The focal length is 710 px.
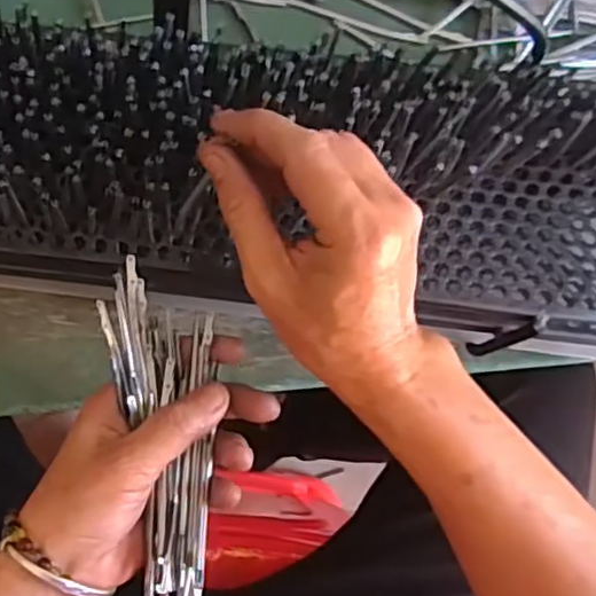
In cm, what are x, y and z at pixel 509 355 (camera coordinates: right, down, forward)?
(12.7, 3.9, 49.2)

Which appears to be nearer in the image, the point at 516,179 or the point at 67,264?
the point at 67,264

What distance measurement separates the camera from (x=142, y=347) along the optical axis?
33.6cm

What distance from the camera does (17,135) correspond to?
1.111 feet

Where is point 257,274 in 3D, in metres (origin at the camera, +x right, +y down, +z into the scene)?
(-0.020, -0.009, 0.295)

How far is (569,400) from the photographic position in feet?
1.968

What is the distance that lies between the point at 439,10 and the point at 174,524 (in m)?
0.411

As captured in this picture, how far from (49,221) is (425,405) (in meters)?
0.211

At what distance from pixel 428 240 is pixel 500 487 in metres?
0.147

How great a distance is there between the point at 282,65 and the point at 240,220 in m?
0.122

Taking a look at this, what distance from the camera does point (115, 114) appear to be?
0.349 m

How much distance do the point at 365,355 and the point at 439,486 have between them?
65 mm

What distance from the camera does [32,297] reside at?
0.444 meters

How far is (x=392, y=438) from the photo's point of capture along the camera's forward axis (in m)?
0.313

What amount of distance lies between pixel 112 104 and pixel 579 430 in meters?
0.440

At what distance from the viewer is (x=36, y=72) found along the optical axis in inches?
13.75

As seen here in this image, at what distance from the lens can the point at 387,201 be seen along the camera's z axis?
28.0 cm

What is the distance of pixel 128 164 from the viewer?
348 mm

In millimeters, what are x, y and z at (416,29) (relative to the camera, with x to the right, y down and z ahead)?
(76, -189, 542)
